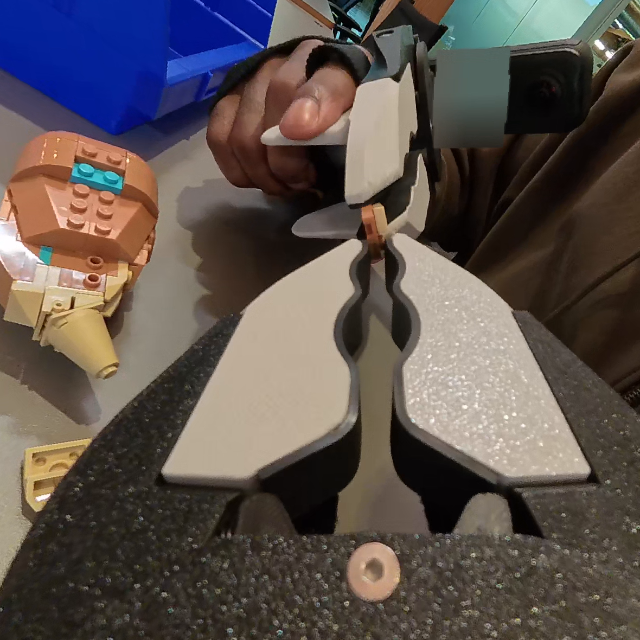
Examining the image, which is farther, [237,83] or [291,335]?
[237,83]

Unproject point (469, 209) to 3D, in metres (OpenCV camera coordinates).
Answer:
(0.154, -0.113, 0.417)

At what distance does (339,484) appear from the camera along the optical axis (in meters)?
0.079

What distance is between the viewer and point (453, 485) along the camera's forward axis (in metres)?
0.069

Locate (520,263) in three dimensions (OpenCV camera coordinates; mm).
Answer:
(162, -45, 328)

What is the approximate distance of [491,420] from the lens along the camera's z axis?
0.232 ft

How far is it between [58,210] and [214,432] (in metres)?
0.120

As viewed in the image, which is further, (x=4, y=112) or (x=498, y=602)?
(x=4, y=112)

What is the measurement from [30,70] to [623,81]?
379 millimetres

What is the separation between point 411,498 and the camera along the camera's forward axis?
0.207 meters

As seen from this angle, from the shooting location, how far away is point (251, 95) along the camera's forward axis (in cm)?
21.4

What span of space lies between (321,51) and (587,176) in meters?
0.237

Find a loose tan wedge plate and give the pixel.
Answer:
(51,474)

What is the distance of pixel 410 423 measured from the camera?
2.83 inches

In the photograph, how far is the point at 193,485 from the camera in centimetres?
6.9

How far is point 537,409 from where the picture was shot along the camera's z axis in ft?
0.234

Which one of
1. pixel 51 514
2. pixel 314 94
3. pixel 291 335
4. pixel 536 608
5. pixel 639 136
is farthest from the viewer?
pixel 639 136

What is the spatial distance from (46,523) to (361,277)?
3.21 inches
